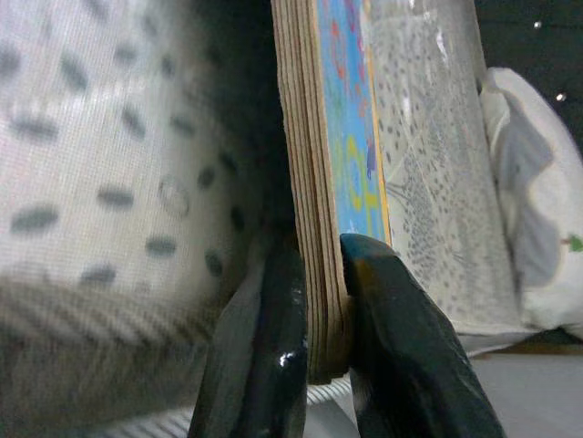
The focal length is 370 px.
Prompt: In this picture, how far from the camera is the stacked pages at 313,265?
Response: It's roughly 7.4 centimeters from the lens.

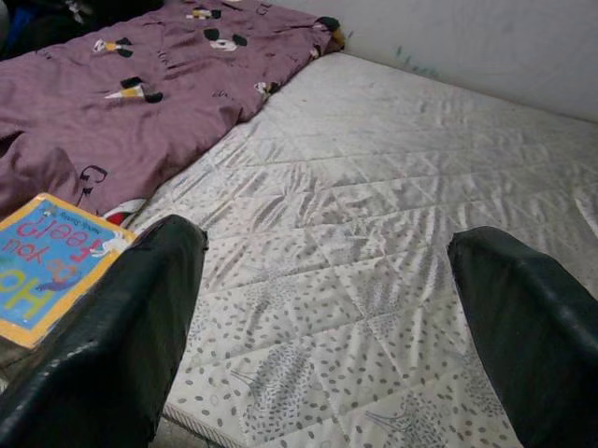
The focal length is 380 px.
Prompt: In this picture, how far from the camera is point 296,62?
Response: It's roughly 120.6 centimeters from the lens.

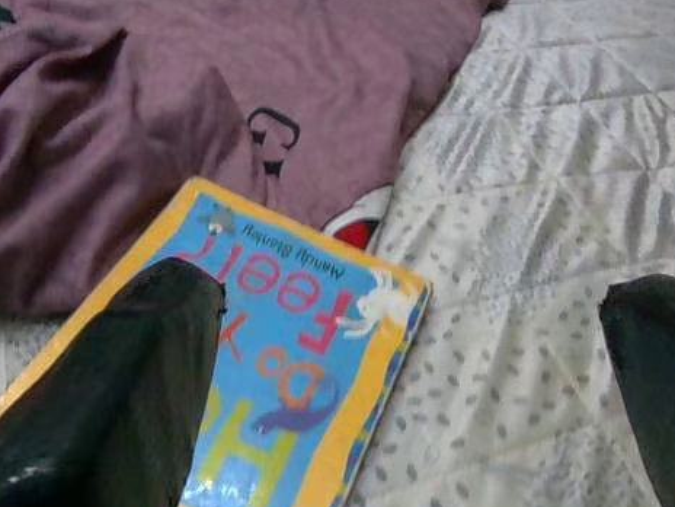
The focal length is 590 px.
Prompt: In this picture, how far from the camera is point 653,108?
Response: It's roughly 56.5 centimeters from the lens.

